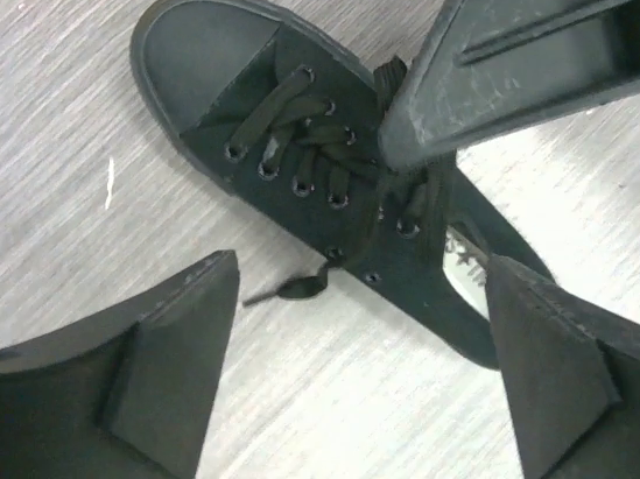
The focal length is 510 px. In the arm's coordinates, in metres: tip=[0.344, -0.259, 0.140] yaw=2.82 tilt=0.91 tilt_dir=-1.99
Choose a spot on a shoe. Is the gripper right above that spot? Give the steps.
Shoe: at (267, 100)
Going straight down, the gripper lands at: (339, 246)
Gap right in the picture ≈ -0.032 m
Gap up in the picture ≈ 0.063 m
Picture right, in the arm's axes = (cos(yaw), sin(yaw)) = (cos(2.82), sin(2.82)) = (-0.949, 0.316)
Picture up, in the arm's axes = (-sin(yaw), cos(yaw)) = (-0.316, -0.949)
Move = gap right × picture right + gap up × picture up = -0.032 × (-0.949, 0.316) + 0.063 × (-0.316, -0.949) = (0.010, -0.070) m
Target = tip + move = (0.344, -0.259) + (0.010, -0.070) = (0.354, -0.329) m
Distance to move = √(0.010² + (-0.070)²) = 0.071 m
Lined up (within 0.02 m)? 0.071 ≥ 0.02, so no
